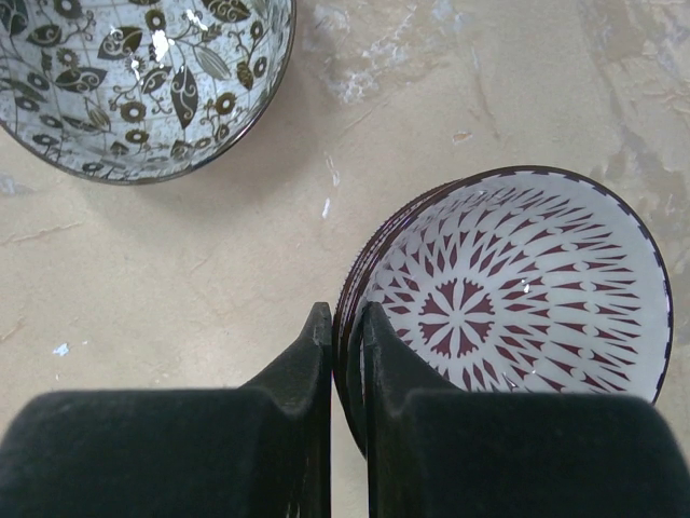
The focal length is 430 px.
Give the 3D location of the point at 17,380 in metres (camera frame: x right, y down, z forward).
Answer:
(-0.170, 0.059, 0.212)

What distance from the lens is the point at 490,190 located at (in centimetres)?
14.7

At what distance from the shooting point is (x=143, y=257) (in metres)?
0.207

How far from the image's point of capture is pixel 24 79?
0.159m

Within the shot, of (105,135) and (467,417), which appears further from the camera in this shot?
(105,135)

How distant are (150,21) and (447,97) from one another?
0.140 meters

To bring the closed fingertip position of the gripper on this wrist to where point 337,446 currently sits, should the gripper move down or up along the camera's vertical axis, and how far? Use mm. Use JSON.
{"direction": "down", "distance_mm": 77}

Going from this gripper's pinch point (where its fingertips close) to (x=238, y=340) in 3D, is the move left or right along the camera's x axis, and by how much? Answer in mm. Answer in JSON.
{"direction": "left", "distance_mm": 55}

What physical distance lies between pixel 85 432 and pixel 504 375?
16.2 cm

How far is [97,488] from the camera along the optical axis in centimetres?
3.0

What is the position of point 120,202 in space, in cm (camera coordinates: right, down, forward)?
(-11.3, -3.0, 20.5)

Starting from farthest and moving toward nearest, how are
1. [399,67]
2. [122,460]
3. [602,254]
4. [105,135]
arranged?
[399,67]
[105,135]
[602,254]
[122,460]

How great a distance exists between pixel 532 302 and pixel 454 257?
37 mm

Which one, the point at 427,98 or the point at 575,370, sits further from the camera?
the point at 427,98

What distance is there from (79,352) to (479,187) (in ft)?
0.674

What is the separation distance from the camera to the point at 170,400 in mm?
34

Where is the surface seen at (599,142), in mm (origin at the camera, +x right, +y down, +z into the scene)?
(120, -59, 202)

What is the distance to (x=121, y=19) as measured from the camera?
18.4cm

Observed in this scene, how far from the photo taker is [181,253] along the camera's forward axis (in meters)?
0.207

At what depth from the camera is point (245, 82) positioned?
0.606 feet

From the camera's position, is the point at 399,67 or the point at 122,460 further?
the point at 399,67

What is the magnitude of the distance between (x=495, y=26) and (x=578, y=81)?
0.156ft

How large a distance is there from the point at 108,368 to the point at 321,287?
11.6cm

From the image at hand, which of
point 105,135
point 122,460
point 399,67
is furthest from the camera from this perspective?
point 399,67

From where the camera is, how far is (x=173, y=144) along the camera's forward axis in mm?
184

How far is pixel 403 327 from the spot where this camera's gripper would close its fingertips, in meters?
0.029

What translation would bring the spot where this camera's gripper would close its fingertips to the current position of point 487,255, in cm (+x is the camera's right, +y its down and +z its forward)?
(5.4, -2.0, 1.5)
